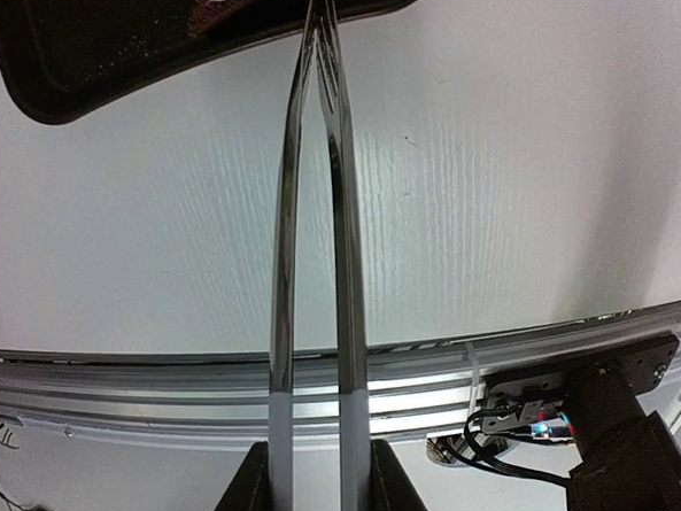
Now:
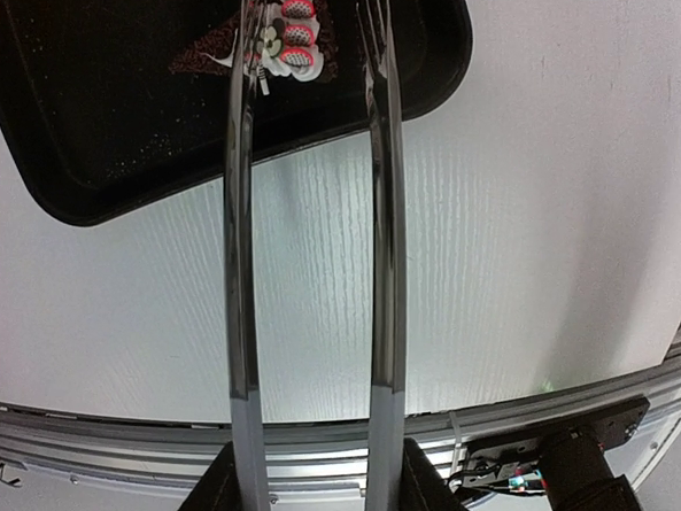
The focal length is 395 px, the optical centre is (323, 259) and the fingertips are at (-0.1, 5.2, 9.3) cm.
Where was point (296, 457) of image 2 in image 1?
[319, 391]
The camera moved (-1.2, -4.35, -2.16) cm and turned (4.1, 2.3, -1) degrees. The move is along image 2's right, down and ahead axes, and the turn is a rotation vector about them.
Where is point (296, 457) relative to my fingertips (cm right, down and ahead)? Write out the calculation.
Match in image 1: (319, 391)
Lens distortion: too large to triangulate
Depth by eye ≈ 30.3 cm
Right of the camera ≈ -2.3 cm
Down from the camera ≈ 16.6 cm
Offset = (right, down, depth) − fingertips = (-2.3, 16.6, 30.3) − (-0.1, 5.2, 9.3) = (-2.2, 11.4, 21.0) cm
Between the fingers? no
